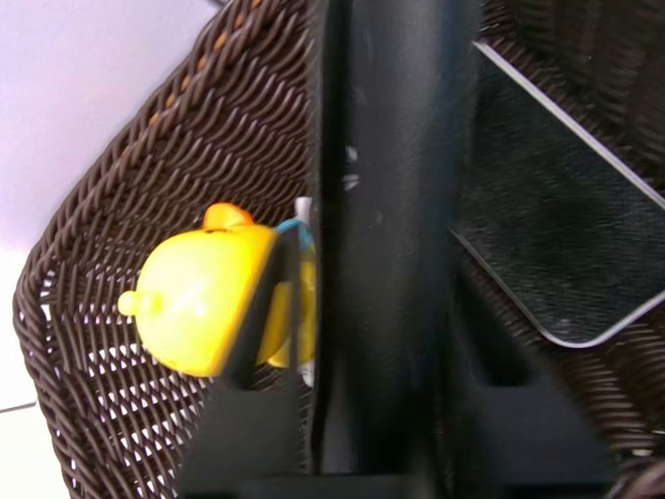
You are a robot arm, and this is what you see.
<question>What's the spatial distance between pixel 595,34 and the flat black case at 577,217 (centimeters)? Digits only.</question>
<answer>7.2</answer>
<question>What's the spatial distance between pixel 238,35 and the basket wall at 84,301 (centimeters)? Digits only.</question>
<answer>16.2</answer>
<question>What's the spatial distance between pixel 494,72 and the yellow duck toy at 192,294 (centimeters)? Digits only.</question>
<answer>16.9</answer>
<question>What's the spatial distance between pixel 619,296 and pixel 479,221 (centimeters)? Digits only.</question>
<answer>6.4</answer>
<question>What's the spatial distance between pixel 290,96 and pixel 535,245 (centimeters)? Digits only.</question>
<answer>12.4</answer>
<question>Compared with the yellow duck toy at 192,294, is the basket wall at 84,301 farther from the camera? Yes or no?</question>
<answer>Yes</answer>
